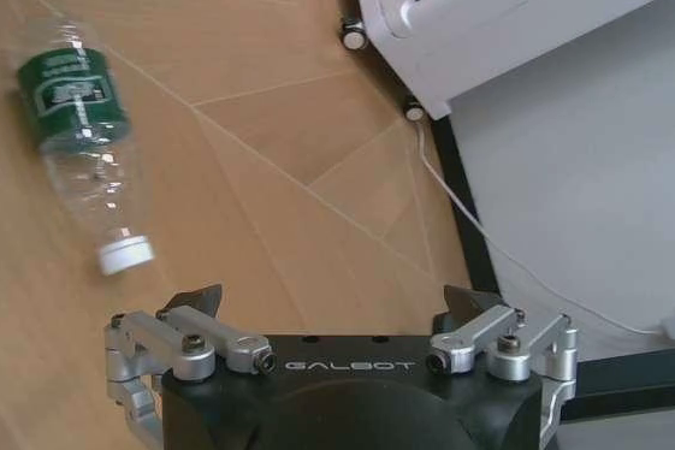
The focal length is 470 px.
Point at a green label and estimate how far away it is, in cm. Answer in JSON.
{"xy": [66, 83], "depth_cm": 30.7}
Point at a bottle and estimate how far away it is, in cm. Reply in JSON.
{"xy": [82, 128], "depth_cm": 30.6}
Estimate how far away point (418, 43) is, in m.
0.960
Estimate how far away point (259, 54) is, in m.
0.659
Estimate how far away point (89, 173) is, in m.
0.322
